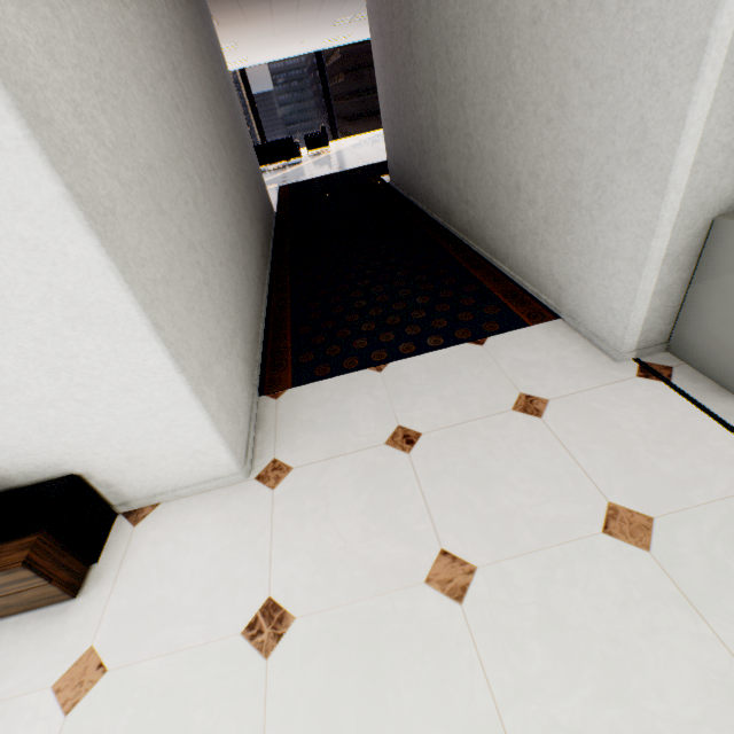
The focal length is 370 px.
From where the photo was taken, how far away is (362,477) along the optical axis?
1.92 metres

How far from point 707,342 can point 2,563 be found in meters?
3.46

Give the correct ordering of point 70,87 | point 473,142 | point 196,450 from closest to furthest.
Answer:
point 70,87 < point 196,450 < point 473,142

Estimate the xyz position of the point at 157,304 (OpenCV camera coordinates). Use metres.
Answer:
(-0.88, -0.26, 1.55)

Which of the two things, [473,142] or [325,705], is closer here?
[325,705]

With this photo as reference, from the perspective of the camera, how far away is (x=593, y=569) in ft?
4.58

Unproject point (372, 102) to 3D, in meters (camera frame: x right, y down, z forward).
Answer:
(0.87, -44.61, 61.94)

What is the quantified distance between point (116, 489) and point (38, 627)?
610mm

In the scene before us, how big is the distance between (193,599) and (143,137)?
221 cm

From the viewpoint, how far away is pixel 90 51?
1534 mm

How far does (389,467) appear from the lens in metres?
1.94

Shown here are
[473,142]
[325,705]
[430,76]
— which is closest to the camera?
[325,705]

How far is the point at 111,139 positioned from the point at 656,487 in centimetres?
275

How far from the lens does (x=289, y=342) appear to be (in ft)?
10.3

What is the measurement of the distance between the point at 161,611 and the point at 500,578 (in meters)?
1.43

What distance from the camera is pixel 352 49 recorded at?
57594 millimetres

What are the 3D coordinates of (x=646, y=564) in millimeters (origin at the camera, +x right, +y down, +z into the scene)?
(1047, 742, 1376)

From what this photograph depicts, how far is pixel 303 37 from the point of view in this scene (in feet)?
33.9

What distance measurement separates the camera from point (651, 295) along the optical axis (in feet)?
6.52

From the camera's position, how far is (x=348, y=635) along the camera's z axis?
1.37 m

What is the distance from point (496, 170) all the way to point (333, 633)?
3.39 meters

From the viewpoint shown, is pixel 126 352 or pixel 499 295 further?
pixel 499 295
